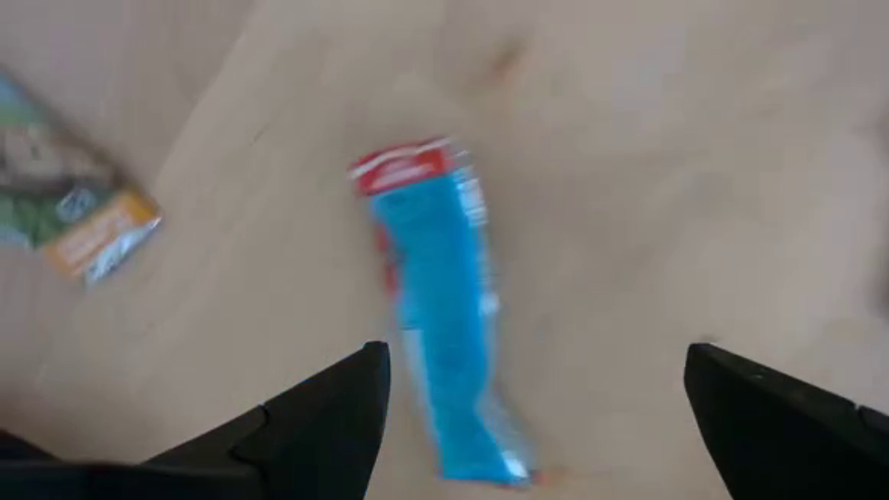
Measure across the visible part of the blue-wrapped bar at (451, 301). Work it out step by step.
True span ≈ 12.5 cm
Endpoints: (404, 144), (506, 484)
Span in pixels = √((506 - 404)² + (484 - 144)²) = 355 px
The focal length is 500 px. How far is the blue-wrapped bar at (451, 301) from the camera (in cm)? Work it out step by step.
Depth = focal length · true span / span in pixels = 500 · 12.5 / 355 = 17.6 cm
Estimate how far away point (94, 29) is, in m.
0.16
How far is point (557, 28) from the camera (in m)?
0.16
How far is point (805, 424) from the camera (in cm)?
7.2
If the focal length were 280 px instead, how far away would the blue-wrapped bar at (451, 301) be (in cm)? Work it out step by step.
Depth = focal length · true span / span in pixels = 280 · 12.5 / 355 = 9.9 cm
